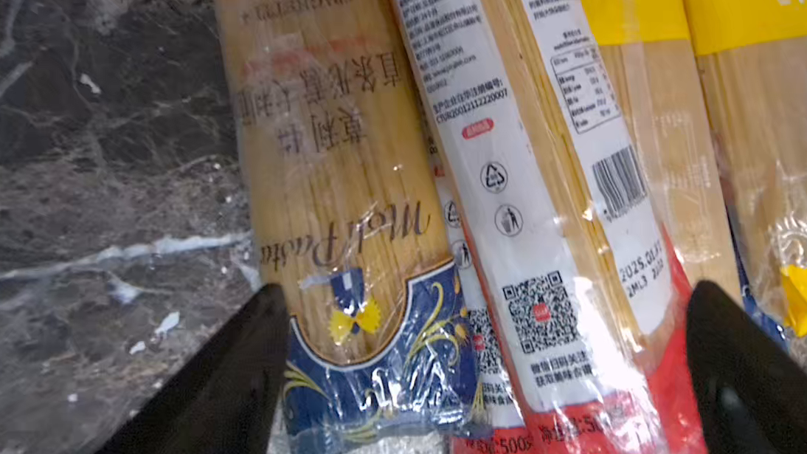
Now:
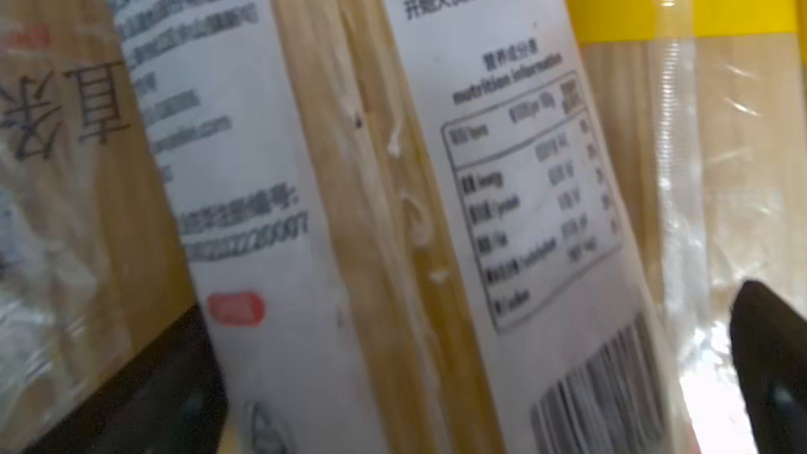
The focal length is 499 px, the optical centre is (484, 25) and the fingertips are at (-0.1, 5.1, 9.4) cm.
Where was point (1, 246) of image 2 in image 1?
[357, 127]
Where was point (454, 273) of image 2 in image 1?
[560, 111]
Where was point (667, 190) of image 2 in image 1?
[638, 115]
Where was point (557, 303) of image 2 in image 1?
[598, 128]
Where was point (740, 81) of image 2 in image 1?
[665, 62]
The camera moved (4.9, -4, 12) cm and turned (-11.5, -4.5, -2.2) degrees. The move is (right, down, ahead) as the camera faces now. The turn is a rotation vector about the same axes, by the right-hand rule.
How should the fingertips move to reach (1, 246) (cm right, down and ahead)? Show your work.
In image 1: (357, 127)
Lens distortion: small
Corrected for the turn = (357, 127) rotated by (11.5, 4.5, 2.2) degrees = (398, 21)
Disparity in x = 398 - 1 = 397 px
Pixels from centre = 398 - 484 = -86 px
Depth = (focal length * move right - pixels from centre * move ahead) / disparity = (499 * 4.9 - (-86) * 12) / 397 = (2445.1 - (-1032)) / 397 = 3477.1 / 397 = 8.8 cm
Right of the camera ≈ -8.5 cm
Down from the camera ≈ 3.7 cm
Offset = (right, down, depth) - fingertips = (-8.5, 3.7, 8.8) - (-0.1, 5.1, 9.4) = (-8.4, -1.4, -0.6) cm
Between the fingers? no
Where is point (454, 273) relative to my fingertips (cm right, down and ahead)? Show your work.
In image 1: (560, 111)
Lens distortion: small
Corrected for the turn = (560, 111) rotated by (11.5, 4.5, 2.2) degrees = (598, 14)
Disparity in y = 14 - 273 = -259 px
Pixels from centre = 14 - 25 = -11 px
Depth = (focal length * move down - pixels from centre * move ahead) / disparity = (499 * (-4) - (-11) * 12) / (-259) = (-1996 - (-132)) / (-259) = -1864 / (-259) = 7.2 cm
Right of the camera ≈ -0.4 cm
Down from the camera ≈ 3.4 cm
Offset = (right, down, depth) - fingertips = (-0.4, 3.4, 7.2) - (-0.1, 5.1, 9.4) = (-0.3, -1.7, -2.2) cm
Between the fingers? no
